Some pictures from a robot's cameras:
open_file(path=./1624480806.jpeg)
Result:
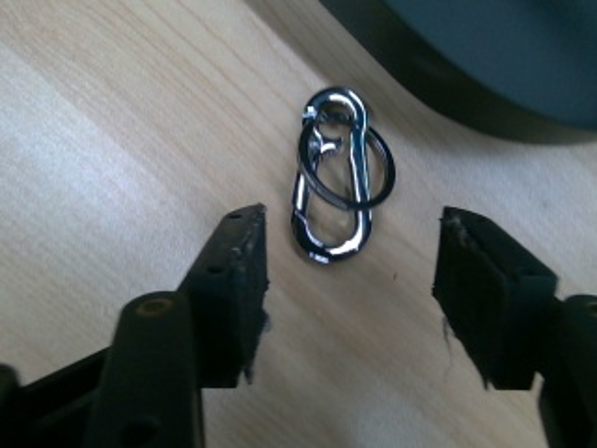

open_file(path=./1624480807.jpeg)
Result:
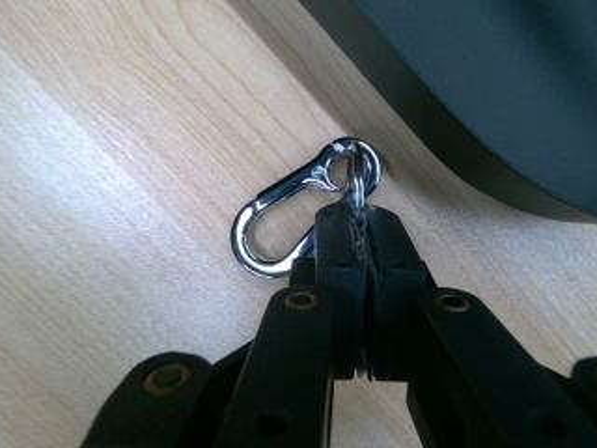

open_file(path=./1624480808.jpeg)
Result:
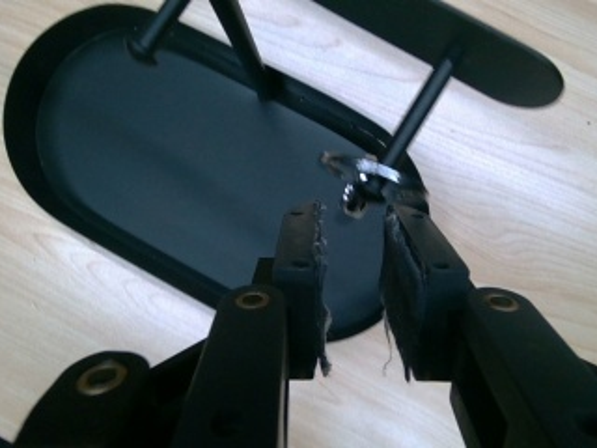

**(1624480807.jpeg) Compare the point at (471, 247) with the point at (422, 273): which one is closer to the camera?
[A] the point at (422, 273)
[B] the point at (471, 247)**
[A]

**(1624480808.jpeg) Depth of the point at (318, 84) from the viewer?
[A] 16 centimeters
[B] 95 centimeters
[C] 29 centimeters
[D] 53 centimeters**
[C]

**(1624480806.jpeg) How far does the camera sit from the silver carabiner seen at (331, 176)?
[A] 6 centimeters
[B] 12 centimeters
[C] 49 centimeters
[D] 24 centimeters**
[B]

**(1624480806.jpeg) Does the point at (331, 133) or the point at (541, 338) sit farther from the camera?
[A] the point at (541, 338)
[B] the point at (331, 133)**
[B]

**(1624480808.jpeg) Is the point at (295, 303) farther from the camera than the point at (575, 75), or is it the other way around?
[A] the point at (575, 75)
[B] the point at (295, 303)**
[A]

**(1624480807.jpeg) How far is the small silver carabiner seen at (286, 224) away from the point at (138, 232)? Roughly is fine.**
4 centimeters.

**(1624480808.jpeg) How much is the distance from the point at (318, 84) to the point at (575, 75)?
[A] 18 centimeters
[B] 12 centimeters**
[A]

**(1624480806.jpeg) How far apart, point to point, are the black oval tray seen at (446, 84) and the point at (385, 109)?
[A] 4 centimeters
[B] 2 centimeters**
[B]

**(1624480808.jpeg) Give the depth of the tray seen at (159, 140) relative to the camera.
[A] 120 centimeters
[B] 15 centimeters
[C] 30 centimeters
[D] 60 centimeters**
[C]

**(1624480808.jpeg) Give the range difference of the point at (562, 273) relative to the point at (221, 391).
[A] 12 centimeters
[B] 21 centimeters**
[B]

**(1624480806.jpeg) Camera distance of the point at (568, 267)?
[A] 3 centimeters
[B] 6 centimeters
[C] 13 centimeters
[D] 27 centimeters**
[C]

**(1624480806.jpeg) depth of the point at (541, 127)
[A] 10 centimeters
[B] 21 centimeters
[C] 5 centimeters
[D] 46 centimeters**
[A]

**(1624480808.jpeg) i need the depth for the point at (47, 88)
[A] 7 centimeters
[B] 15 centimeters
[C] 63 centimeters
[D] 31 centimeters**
[D]

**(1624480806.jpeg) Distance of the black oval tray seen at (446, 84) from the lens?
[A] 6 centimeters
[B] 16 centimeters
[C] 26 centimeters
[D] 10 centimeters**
[D]

